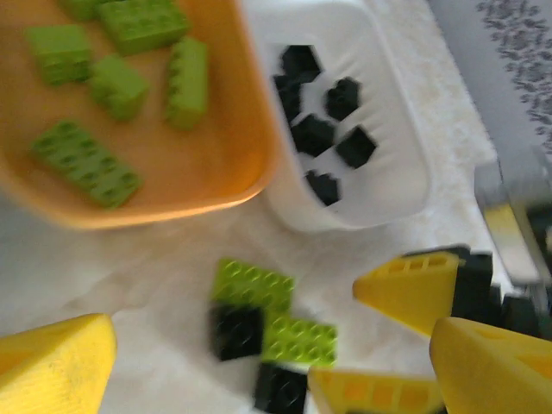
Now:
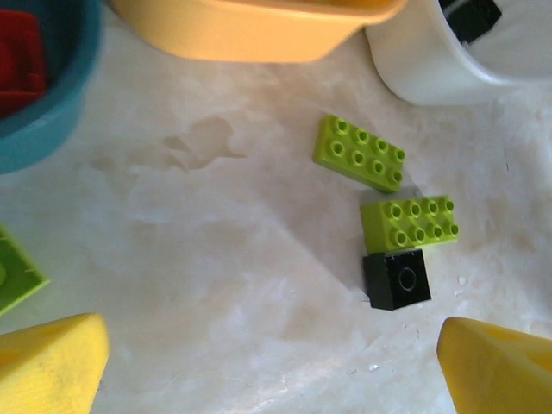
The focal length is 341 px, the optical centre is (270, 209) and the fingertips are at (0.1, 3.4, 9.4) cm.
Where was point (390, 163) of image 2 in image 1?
[279, 293]
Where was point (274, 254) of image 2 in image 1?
[172, 395]
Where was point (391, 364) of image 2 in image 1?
out of view
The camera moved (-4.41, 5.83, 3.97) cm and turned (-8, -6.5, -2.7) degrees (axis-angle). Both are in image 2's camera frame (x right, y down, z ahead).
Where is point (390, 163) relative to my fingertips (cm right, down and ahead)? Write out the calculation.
In image 1: (279, 293)
Lens distortion: small
With the camera's turn undone = (279, 293) rotated by (8, 6.5, 2.7) degrees = (315, 246)
Disparity in y = 246 - 163 = 83 px
Pixels from centre = 246 - 209 = 37 px
Depth = (focal length * move down - pixels from centre * move ahead) / disparity = (341 * 5.83 - 37 * 3.97) / 83 = (1988.03 - 146.89) / 83 = 1841.14 / 83 = 22.2 cm
Right of the camera = (x - centre x) * depth / focal length = (390 - 270) * 22.2 / 341 = 7.8 cm
Down from the camera = (y - centre y) * depth / focal length = (163 - 209) * 22.2 / 341 = -3.0 cm
From the fingertips = (right, down, depth) - fingertips = (7.8, -3.0, 22.2) - (0.1, 3.4, 9.4) = (7.7, -6.4, 12.8) cm
Would the fingertips close on that exact spot? no
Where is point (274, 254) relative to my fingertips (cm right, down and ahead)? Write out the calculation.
In image 1: (172, 395)
Lens distortion: small
With the camera's turn undone = (172, 395) rotated by (8, 6.5, 2.7) degrees = (211, 330)
Disparity in y = 330 - 254 = 76 px
Pixels from centre = 330 - 209 = 121 px
Depth = (focal length * move down - pixels from centre * move ahead) / disparity = (341 * 5.83 - 121 * 3.97) / 76 = (1988.03 - 480.37) / 76 = 1507.66 / 76 = 19.8 cm
Right of the camera = (x - centre x) * depth / focal length = (274 - 270) * 19.8 / 341 = 0.2 cm
Down from the camera = (y - centre y) * depth / focal length = (254 - 209) * 19.8 / 341 = 2.6 cm
From the fingertips = (right, down, depth) - fingertips = (0.2, 2.6, 19.8) - (0.1, 3.4, 9.4) = (0.1, -0.8, 10.4) cm
Would the fingertips close on that exact spot? no
